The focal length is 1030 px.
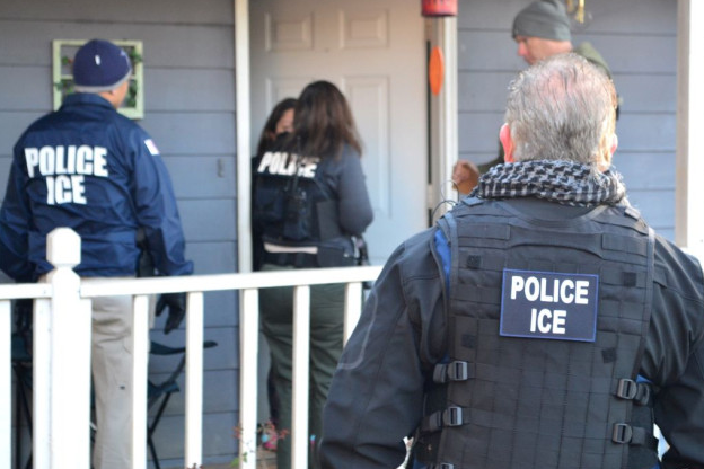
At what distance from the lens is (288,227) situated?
4.13 m

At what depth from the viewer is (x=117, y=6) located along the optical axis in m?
4.63

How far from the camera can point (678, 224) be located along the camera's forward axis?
3838mm

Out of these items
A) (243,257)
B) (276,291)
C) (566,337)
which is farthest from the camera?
(243,257)

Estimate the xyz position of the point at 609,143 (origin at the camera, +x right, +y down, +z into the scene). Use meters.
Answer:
(0.45, -0.16, 1.76)

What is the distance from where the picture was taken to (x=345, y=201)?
4106mm

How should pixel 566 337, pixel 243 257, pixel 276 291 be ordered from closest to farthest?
pixel 566 337
pixel 276 291
pixel 243 257

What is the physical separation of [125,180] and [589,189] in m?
2.32

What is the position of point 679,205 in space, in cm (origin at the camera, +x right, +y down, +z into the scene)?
(123, -11, 382)

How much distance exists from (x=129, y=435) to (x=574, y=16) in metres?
2.83

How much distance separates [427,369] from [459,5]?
11.7 ft

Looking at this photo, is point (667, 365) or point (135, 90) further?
point (135, 90)

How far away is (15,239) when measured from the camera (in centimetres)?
379

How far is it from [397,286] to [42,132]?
91.0 inches

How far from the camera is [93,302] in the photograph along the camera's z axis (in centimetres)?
360

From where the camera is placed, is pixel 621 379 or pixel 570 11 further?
pixel 570 11

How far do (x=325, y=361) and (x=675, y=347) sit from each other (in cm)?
245

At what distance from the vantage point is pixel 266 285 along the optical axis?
3.13 metres

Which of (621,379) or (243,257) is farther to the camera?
(243,257)

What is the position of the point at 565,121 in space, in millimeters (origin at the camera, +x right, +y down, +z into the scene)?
(354, -188, 1694)

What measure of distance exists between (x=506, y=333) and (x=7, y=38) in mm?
3481

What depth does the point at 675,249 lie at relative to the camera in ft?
5.81

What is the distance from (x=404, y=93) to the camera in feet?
17.3
